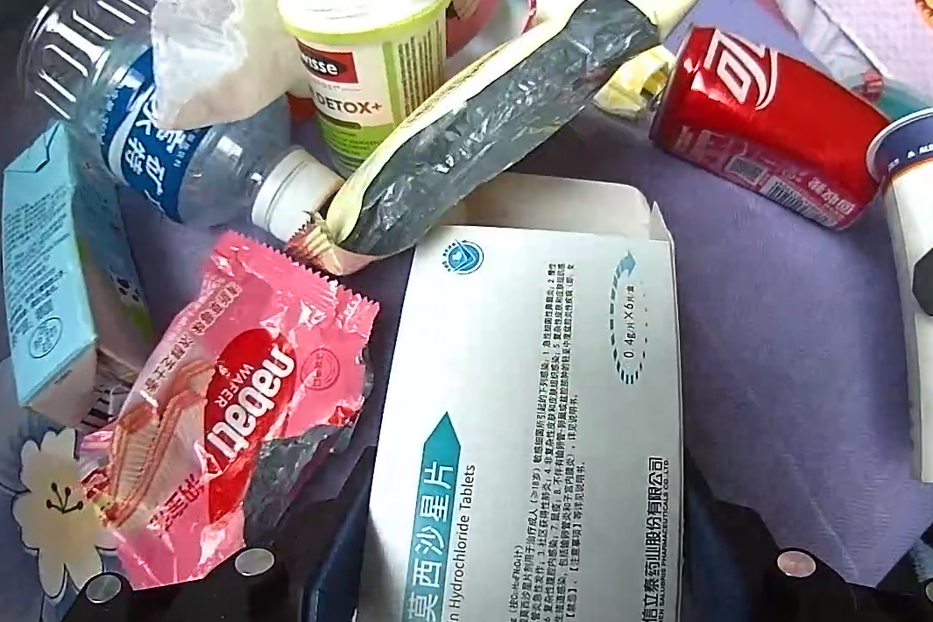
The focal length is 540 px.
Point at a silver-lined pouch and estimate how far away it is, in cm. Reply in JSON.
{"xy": [485, 133], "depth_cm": 11.2}
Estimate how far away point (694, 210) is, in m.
0.207
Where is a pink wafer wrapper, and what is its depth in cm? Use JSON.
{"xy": [231, 405], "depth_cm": 13.7}
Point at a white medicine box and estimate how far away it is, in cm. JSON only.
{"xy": [538, 448], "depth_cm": 10.0}
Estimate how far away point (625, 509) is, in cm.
9.5
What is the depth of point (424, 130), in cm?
11.5
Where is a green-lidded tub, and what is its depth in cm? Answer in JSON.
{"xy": [363, 45], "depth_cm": 13.7}
